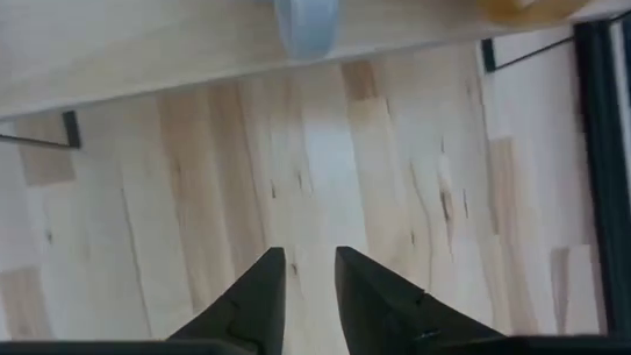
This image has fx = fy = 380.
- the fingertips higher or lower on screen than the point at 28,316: higher
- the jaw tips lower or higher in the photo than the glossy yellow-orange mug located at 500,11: lower
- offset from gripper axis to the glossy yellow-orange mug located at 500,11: right 0.098m, up 0.075m
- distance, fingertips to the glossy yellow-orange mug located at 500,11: 0.160m
